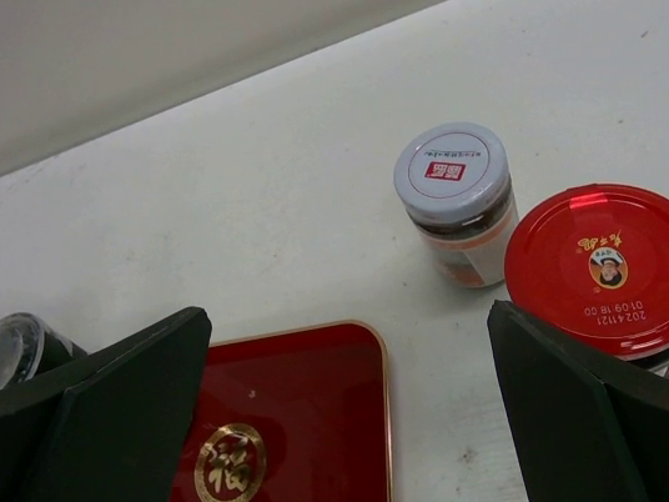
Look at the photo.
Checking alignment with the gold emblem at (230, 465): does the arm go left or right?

left

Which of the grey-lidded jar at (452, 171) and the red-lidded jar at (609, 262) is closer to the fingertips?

red-lidded jar

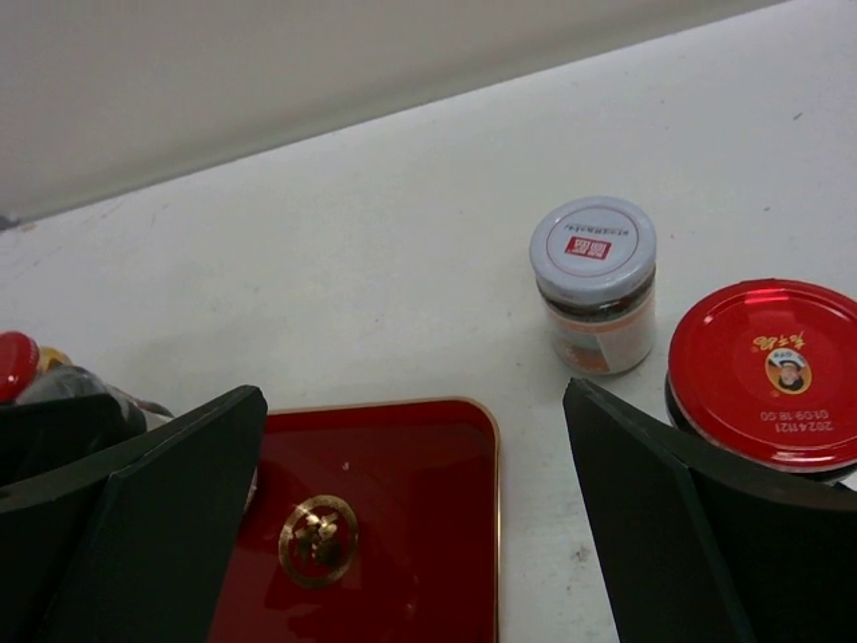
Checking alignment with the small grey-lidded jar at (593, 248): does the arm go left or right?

right

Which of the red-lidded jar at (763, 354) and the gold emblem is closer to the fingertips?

red-lidded jar

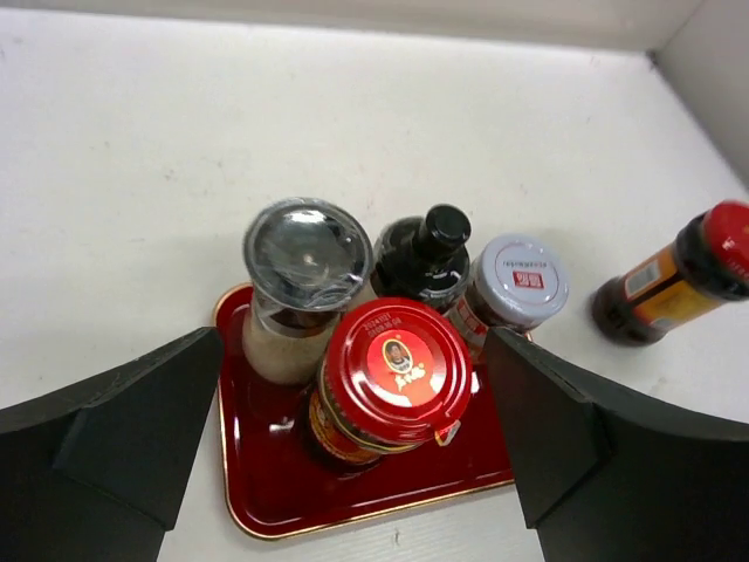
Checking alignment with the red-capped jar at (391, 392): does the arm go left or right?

right

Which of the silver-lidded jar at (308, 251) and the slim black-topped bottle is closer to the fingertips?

silver-lidded jar

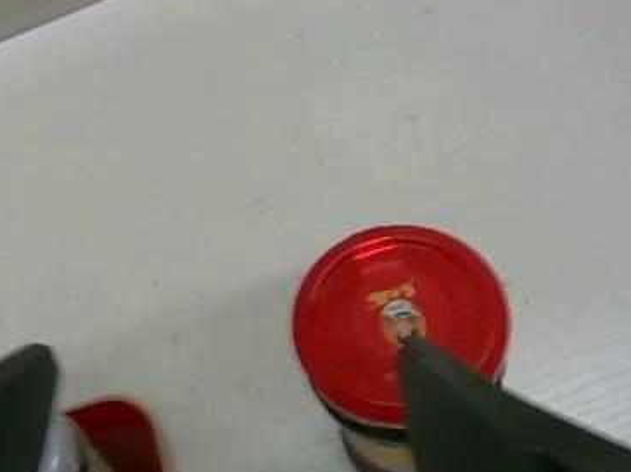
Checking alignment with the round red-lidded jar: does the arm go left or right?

right

